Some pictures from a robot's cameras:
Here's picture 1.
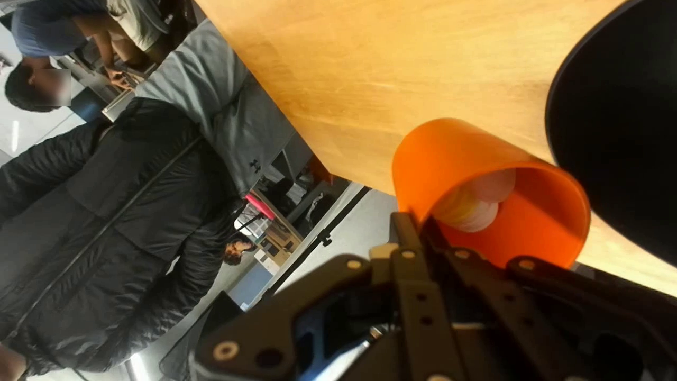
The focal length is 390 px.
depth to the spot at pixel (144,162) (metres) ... 0.911
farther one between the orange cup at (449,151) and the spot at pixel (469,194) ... spot at pixel (469,194)
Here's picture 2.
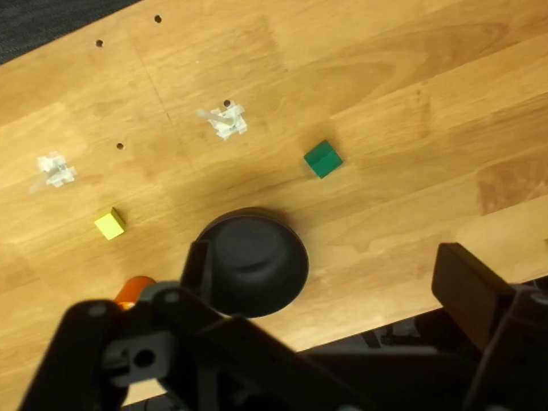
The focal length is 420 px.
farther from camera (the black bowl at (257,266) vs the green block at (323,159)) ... black bowl
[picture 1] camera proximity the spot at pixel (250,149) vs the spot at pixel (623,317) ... spot at pixel (623,317)
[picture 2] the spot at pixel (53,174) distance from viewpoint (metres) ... 0.575
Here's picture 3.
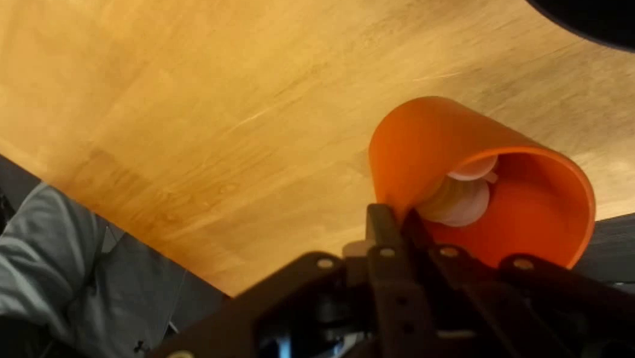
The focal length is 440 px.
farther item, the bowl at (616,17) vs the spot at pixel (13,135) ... spot at pixel (13,135)
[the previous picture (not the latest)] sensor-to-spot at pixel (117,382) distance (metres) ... 0.108
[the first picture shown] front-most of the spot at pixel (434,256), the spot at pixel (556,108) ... spot at pixel (434,256)
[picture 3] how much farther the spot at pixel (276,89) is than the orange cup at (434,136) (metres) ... 0.153
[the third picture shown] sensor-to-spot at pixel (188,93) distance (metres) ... 0.348
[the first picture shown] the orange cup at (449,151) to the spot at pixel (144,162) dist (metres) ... 0.902
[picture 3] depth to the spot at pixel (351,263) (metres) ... 0.132
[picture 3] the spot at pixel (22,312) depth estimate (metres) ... 0.800
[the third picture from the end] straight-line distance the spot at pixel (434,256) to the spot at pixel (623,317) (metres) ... 0.056
